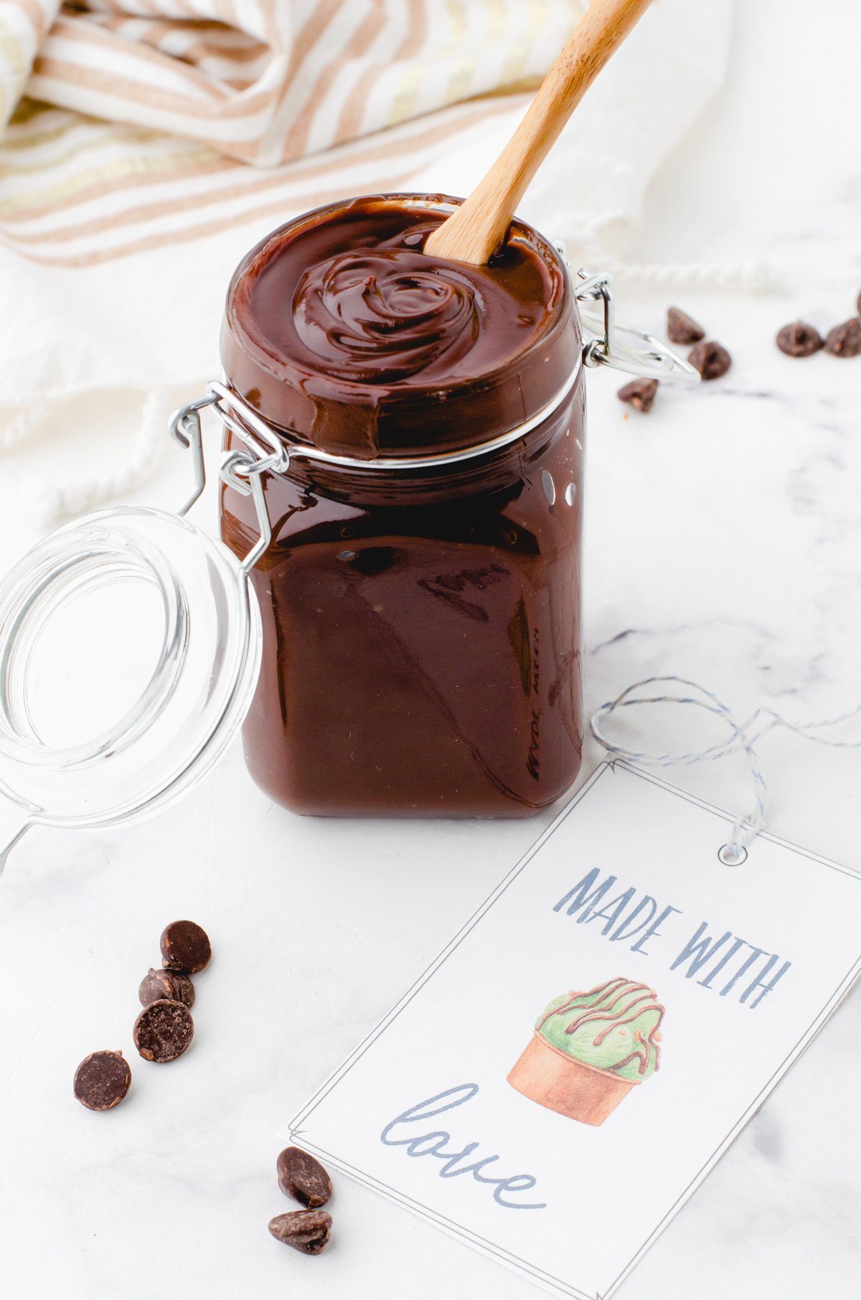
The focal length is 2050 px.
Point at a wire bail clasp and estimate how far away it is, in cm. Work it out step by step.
Location: (237, 460)
Edge pixels: (208, 385), (265, 549)
Apparent span = sqrt((265 - 208)^2 + (549 - 385)^2) = 174 px
Physical span ≈ 3.6 cm
Depth = focal length * physical span / apparent span = 2050 * 3.6 / 174 = 42.4 cm
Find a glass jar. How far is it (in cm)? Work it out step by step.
Location: (414, 564)
Edge pixels: (398, 195), (424, 814)
Apparent span = sqrt((424 - 398)^2 + (814 - 195)^2) = 620 px
Physical span ≈ 13.2 cm
Depth = focal length * physical span / apparent span = 2050 * 13.2 / 620 = 43.6 cm
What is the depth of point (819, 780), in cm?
50.3
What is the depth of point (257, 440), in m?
0.43
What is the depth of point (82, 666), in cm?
45.5
